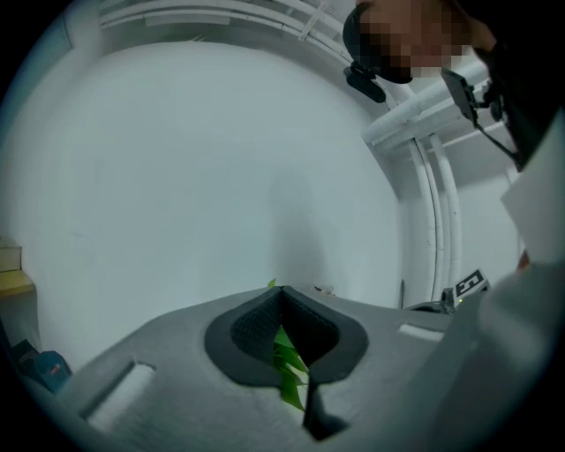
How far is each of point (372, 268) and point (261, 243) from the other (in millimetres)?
725

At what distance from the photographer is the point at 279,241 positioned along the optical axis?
1.629 ft

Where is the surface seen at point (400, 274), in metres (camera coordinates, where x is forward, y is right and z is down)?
(0.927, 1.064, 0.454)

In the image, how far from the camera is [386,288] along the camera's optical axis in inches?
31.54

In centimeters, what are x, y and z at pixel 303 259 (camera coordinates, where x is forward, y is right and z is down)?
(52.9, 8.5, 14.4)

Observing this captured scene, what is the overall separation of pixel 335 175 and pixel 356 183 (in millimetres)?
181

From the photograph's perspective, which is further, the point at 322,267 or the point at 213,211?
the point at 322,267

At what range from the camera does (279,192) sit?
0.520 m

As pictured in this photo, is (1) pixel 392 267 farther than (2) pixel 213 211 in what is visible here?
Yes

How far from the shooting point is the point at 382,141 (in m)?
0.892

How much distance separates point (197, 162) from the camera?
40.4 cm

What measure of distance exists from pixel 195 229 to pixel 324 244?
1.690ft

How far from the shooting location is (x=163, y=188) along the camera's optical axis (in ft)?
1.155

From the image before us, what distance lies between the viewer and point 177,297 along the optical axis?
0.335m

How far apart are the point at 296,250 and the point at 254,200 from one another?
24.9 cm

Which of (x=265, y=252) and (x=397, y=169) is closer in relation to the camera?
(x=265, y=252)

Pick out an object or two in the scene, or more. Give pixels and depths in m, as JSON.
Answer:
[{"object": "bare white wall", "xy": [222, 177], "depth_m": 0.437}]

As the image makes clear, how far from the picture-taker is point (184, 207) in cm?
37.8
